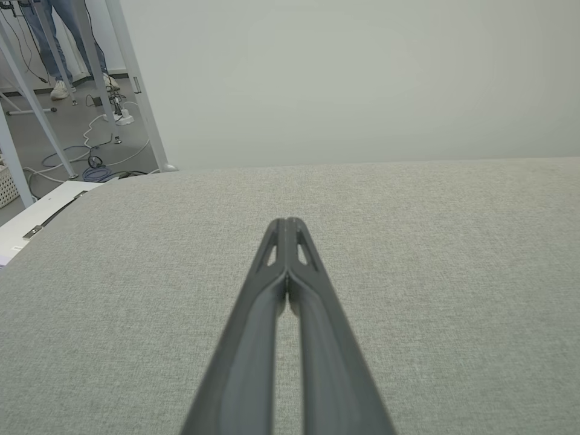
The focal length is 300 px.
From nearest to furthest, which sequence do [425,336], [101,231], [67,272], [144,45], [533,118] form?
[425,336], [67,272], [101,231], [144,45], [533,118]

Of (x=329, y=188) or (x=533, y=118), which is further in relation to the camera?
(x=533, y=118)

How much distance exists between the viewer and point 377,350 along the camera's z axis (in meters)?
0.223

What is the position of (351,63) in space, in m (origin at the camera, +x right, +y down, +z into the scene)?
(0.123, -0.307, 0.578)

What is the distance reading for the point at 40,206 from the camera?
744mm

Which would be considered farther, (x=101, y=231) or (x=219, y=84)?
(x=219, y=84)

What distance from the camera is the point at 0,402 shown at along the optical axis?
199 millimetres

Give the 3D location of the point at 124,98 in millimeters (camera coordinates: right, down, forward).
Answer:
(-1165, -838, 1962)

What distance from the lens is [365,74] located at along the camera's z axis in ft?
1.936

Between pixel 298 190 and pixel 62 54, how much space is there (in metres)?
2.571

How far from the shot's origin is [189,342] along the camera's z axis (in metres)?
0.232

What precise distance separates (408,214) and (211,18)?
503 mm

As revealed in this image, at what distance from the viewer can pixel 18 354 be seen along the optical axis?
22.8 centimetres

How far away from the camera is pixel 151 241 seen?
0.327m

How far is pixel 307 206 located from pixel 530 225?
23.8cm

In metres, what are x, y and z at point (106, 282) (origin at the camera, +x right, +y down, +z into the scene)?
(-0.184, 0.065, 0.285)

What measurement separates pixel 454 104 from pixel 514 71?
121 mm

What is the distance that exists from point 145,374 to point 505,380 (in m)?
0.256

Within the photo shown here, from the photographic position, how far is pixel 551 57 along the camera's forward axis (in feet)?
1.862

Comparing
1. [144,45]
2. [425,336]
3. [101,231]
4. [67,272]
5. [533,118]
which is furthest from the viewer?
[533,118]

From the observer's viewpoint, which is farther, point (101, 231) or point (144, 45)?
point (144, 45)

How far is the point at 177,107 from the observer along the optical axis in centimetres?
64.0

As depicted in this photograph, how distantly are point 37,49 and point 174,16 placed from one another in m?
2.217
